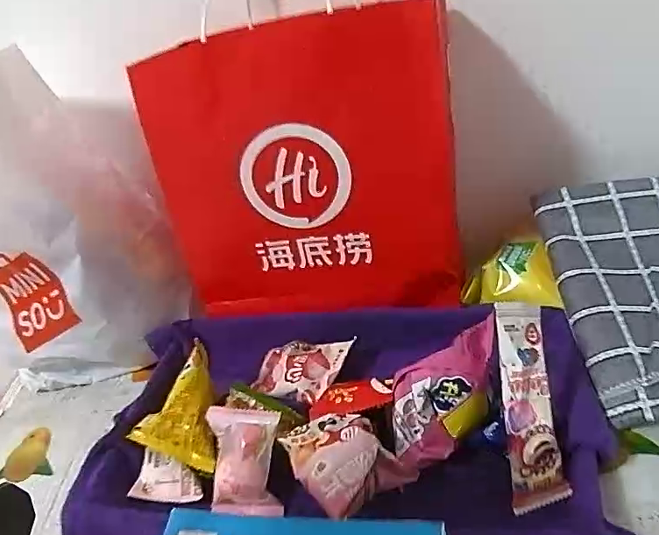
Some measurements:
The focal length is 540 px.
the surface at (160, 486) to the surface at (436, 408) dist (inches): 7.8
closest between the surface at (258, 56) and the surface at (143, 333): surface at (258, 56)
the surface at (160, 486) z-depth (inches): 13.4
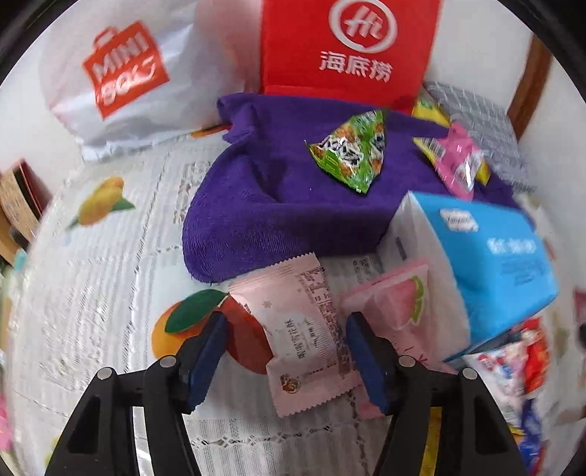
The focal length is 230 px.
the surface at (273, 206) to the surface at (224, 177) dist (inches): 1.6
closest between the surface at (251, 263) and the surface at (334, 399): surface at (334, 399)
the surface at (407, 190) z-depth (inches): 8.0
